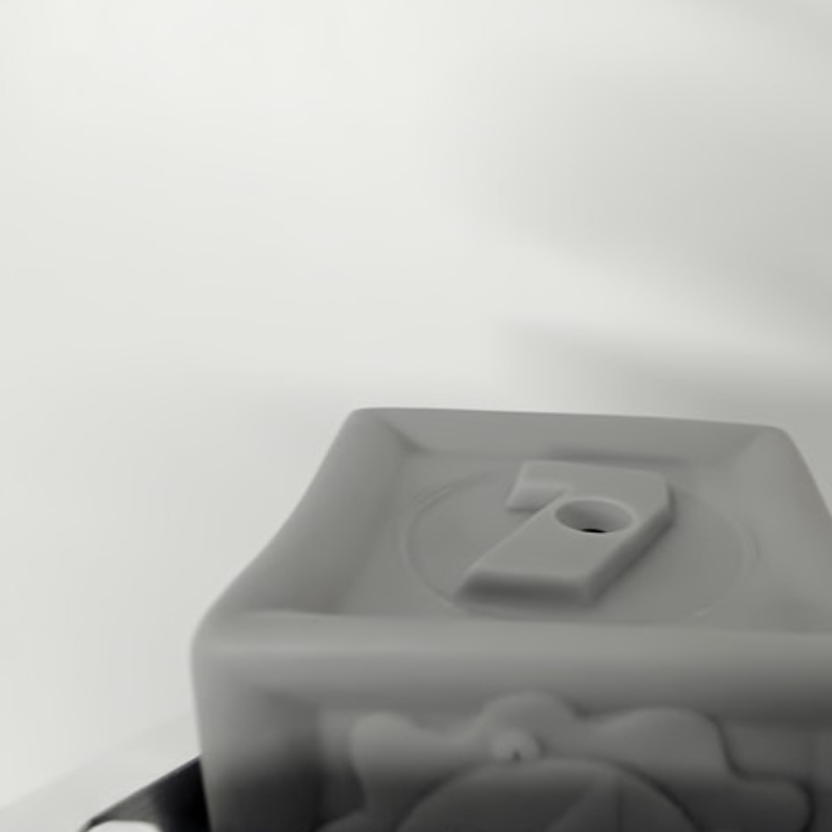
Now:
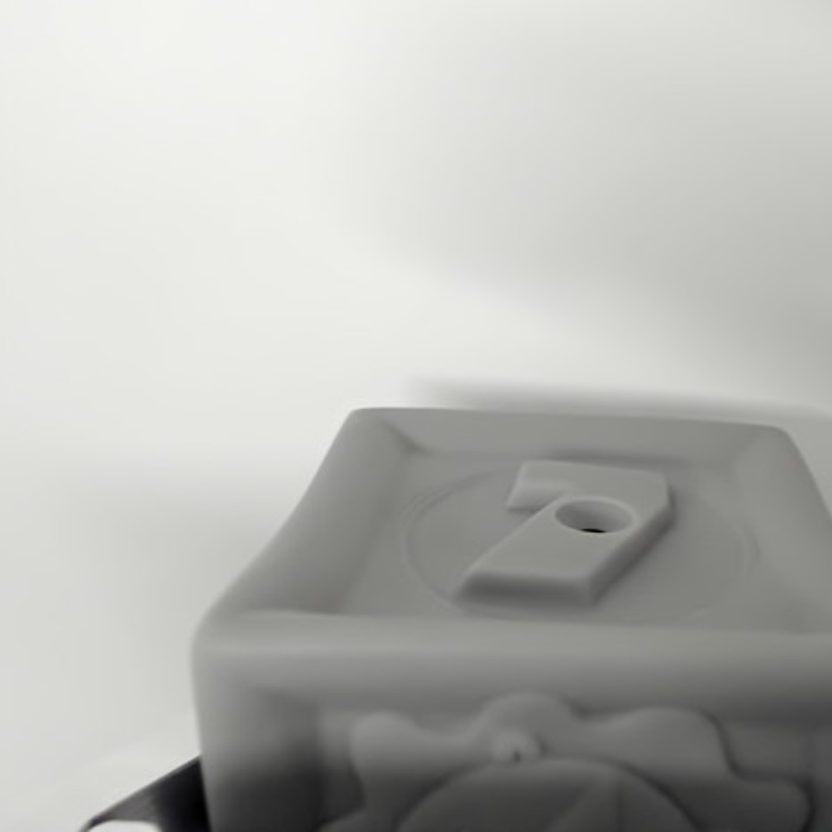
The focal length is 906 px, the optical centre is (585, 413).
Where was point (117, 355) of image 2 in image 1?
[250, 293]
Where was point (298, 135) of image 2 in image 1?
[380, 140]
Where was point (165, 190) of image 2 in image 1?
[288, 178]
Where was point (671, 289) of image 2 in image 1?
[636, 247]
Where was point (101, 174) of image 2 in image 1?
[244, 166]
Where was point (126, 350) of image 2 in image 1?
[257, 289]
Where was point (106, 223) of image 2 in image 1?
[247, 200]
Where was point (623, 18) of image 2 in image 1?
[602, 61]
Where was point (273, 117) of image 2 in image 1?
[364, 127]
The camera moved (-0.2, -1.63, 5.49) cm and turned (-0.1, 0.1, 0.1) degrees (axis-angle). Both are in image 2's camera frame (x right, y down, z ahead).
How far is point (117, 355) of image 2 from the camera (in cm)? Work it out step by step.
Match in image 1: (250, 293)
Lens distortion: small
Corrected for the turn = (250, 293) rotated by (0.1, -0.1, -0.1) degrees = (248, 292)
Parallax in x = 248 - 117 = 131 px
Pixels from centre = 248 - 585 = -337 px
Depth = (focal length × move right - pixels from centre × move ahead) / parallax = (906 × (-0.2) - (-337) × 5.49) / 131 = (-181.2 - (-1850.13)) / 131 = 1668.93 / 131 = 12.7 cm
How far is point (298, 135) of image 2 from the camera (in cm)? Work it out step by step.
Match in image 1: (380, 140)
Lens distortion: small
Corrected for the turn = (380, 140) rotated by (0.1, -0.1, -0.1) degrees = (378, 139)
Parallax in x = 378 - 298 = 80 px
Pixels from centre = 378 - 585 = -207 px
Depth = (focal length × move right - pixels from centre × move ahead) / parallax = (906 × (-0.2) - (-207) × 5.49) / 80 = (-181.2 - (-1136.43)) / 80 = 955.23 / 80 = 11.9 cm
